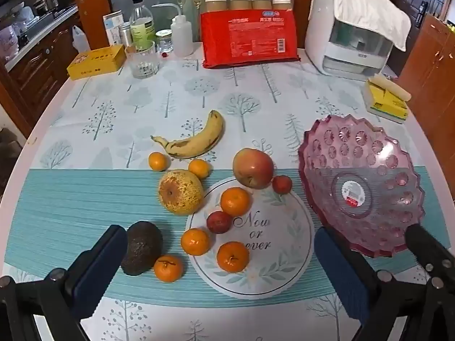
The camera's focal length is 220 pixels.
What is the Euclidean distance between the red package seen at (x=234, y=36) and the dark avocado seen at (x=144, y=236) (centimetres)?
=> Straight line: 50.9 centimetres.
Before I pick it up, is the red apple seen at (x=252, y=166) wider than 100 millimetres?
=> Nope.
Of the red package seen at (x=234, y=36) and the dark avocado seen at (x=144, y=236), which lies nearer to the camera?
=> Going with the dark avocado.
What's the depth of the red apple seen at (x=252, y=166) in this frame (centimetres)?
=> 33.3 centimetres.
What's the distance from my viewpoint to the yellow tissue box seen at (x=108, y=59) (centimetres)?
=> 55.2 centimetres.
